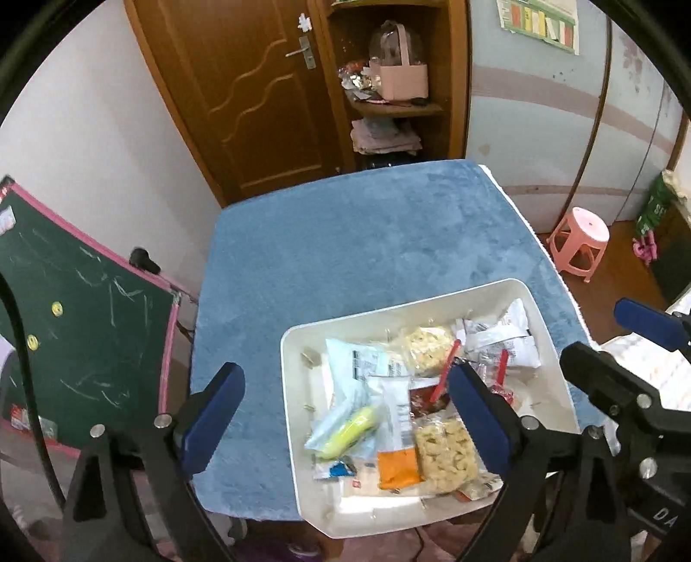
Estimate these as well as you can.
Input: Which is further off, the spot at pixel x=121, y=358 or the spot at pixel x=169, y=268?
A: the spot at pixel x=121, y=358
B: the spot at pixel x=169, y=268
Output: B
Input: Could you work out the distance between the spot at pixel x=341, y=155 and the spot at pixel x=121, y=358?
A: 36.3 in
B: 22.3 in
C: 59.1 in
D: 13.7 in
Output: C
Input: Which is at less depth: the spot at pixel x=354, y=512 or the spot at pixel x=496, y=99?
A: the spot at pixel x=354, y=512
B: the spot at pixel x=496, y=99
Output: A
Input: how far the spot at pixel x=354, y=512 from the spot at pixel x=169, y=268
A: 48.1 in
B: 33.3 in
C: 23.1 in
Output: A
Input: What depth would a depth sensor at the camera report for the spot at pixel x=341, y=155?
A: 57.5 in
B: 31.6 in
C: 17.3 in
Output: A
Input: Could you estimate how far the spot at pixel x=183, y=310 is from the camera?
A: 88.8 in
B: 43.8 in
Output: B
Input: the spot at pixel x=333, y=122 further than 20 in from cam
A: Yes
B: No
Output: A
